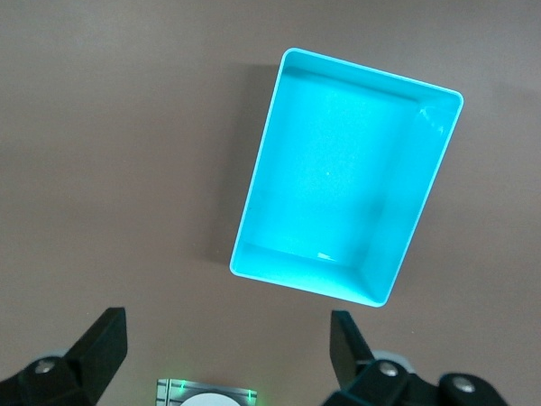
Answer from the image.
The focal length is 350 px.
Along the tool axis, the turquoise bin located at (357,135) sits beyond the tool tip by 40.1cm.
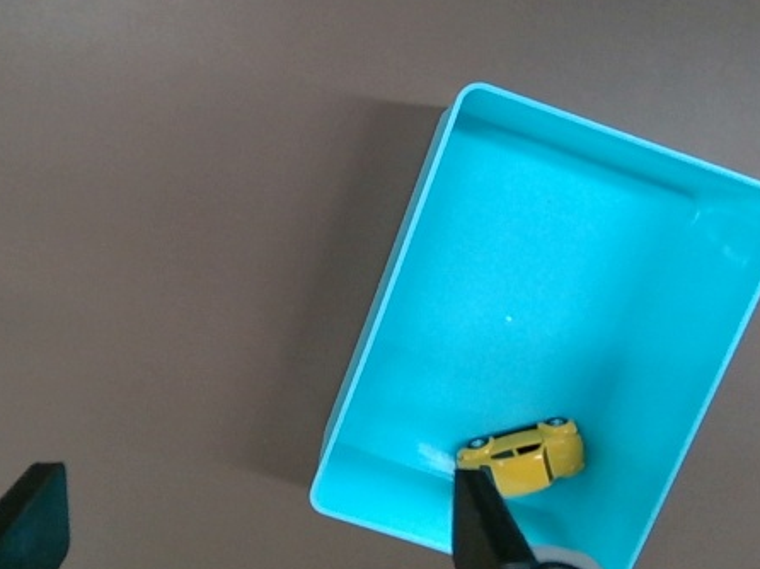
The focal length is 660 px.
Along the tool axis, the turquoise bin located at (580,270) sits beyond the tool tip by 37.1cm.
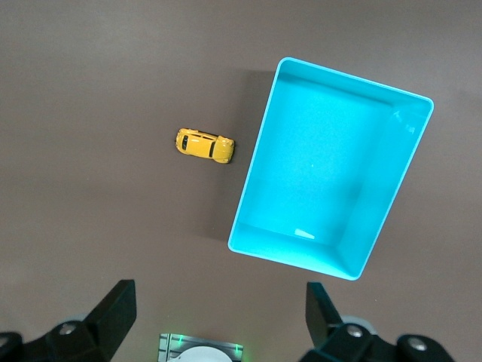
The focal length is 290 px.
Along the tool axis, the yellow beetle car located at (193,142) sits beyond the tool tip by 37.2cm.
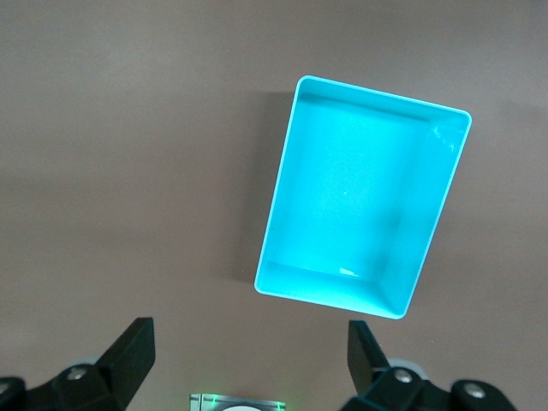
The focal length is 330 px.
Along the tool axis, the turquoise bin located at (368,166) sits beyond the tool tip by 40.0cm.
